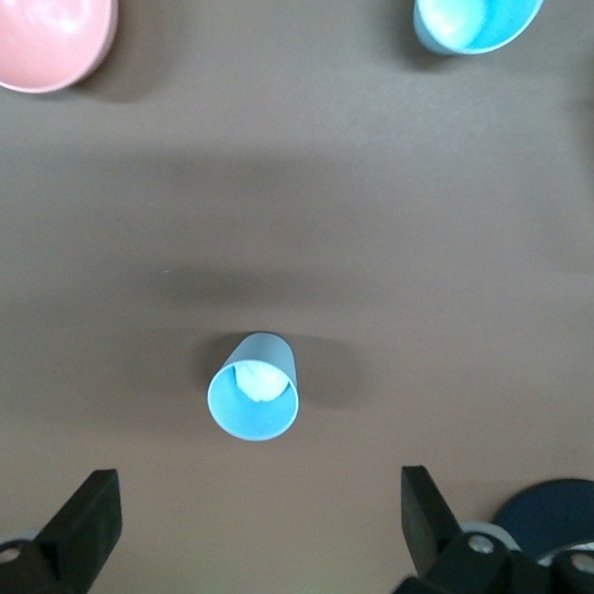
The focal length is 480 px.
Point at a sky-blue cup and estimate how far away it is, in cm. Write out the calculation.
Location: (254, 396)
Endpoints: (253, 334), (253, 439)
Size in the image = 439 - 334 = 105 px
Actual size ≈ 9.6 cm
Distance from the camera = focal length · actual size / size in the image = 480 · 9.6 / 105 = 43.9 cm
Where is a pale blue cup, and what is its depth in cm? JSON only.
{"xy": [468, 27], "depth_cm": 35.5}
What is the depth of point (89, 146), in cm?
41.4
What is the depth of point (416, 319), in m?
0.45
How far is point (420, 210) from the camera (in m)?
0.41
